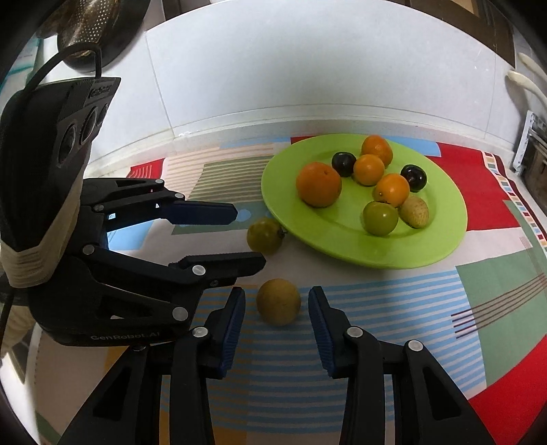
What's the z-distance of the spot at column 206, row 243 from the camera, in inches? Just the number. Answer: 7.2
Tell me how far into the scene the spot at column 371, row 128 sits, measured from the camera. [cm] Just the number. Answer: 25.7
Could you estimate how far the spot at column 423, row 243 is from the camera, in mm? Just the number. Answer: 136
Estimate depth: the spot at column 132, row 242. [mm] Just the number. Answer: 197
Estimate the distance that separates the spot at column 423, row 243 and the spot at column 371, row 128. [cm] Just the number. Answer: 20.5
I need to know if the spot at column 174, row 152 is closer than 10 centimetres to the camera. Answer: Nope.
